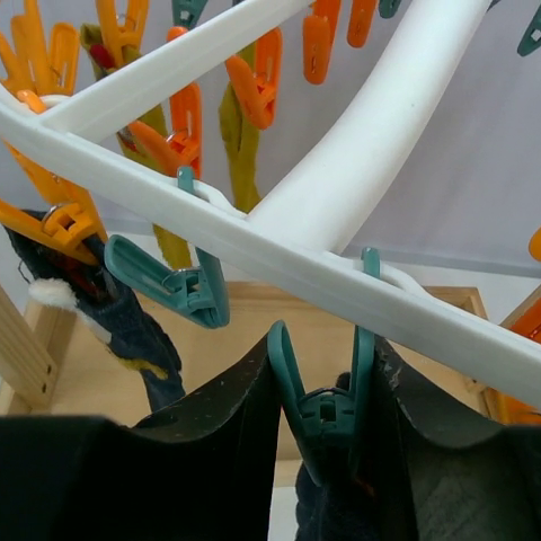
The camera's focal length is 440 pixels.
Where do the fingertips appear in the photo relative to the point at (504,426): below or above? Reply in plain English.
In the photo, the fingertips are above the point at (504,426).
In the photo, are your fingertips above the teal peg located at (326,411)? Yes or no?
Yes.
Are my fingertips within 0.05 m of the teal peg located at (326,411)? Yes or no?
Yes
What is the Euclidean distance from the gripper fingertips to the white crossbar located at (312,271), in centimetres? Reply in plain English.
Measured at the fingertips, my distance to the white crossbar located at (312,271) is 4.4 cm.
